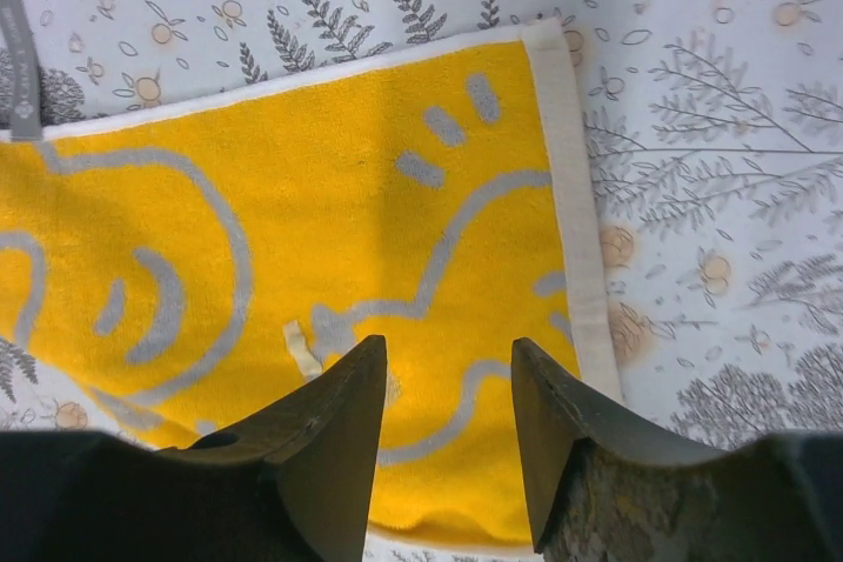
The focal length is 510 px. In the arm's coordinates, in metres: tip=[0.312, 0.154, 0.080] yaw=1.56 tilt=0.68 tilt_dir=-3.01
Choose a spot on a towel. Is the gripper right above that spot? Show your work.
Towel: pixel (343, 202)
Going straight down, the gripper lands at: (469, 289)
Gap right in the image ≈ -0.054 m
Gap up in the image ≈ 0.037 m
Image right, in the arm's axes = (cos(yaw), sin(yaw)) = (cos(1.56), sin(1.56)) = (0.011, 1.000)
Image up, in the arm's axes = (-sin(yaw), cos(yaw)) = (-1.000, 0.011)
Move = gap right · image right + gap up · image up = -0.054 · (0.011, 1.000) + 0.037 · (-1.000, 0.011) = (-0.038, -0.054) m
Goal = tip + move = (0.312, 0.154) + (-0.038, -0.054) = (0.274, 0.100) m
Length of the move = √((-0.038)² + (-0.054)²) = 0.066 m
Lined up (within 0.02 m)? 0.066 ≥ 0.02, so no
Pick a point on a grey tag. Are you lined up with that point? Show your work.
Grey tag: pixel (28, 114)
Going straight down, the gripper lands at: (469, 289)
Gap right in the image ≈ -0.196 m
Gap up in the image ≈ 0.076 m
Image right, in the arm's axes = (cos(yaw), sin(yaw)) = (cos(1.56), sin(1.56)) = (0.011, 1.000)
Image up, in the arm's axes = (-sin(yaw), cos(yaw)) = (-1.000, 0.011)
Move = gap right · image right + gap up · image up = -0.196 · (0.011, 1.000) + 0.076 · (-1.000, 0.011) = (-0.078, -0.195) m
Goal = tip + move = (0.312, 0.154) + (-0.078, -0.195) = (0.234, -0.041) m
Length of the move = √((-0.078)² + (-0.195)²) = 0.210 m
Lined up (within 0.02 m)? 0.210 ≥ 0.02, so no
